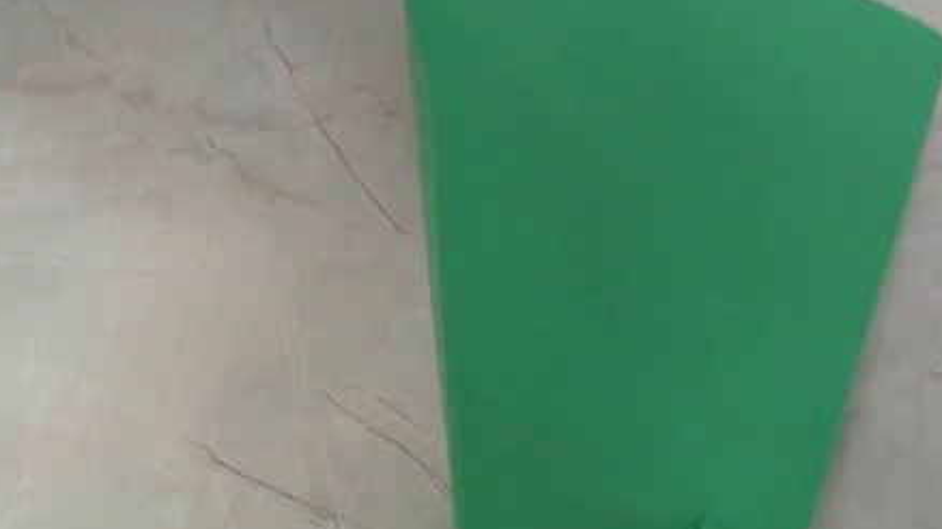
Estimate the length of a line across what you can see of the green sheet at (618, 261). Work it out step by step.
Physical span ≈ 7.5 cm
Opposite edges: (427, 203), (863, 336)
Span in the image = √((863 - 427)² + (336 - 203)²) = 456 px
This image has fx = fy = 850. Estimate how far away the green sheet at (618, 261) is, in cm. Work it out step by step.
Distance from the camera = focal length · physical span / span in the image = 850 · 7.5 / 456 = 14.0 cm
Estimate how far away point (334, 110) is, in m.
0.163
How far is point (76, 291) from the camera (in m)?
0.153
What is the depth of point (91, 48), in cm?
17.8
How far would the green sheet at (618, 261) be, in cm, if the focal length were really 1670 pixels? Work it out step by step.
Distance from the camera = focal length · physical span / span in the image = 1670 · 7.5 / 456 = 27.5 cm
